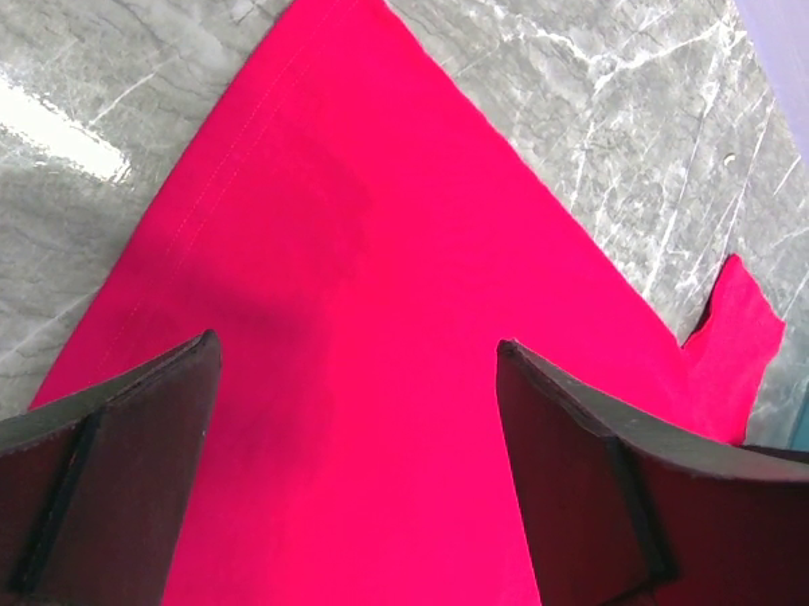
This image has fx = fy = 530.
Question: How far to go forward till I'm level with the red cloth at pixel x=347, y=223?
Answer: 0.104 m

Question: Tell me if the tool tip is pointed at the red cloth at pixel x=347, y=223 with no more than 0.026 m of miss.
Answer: no

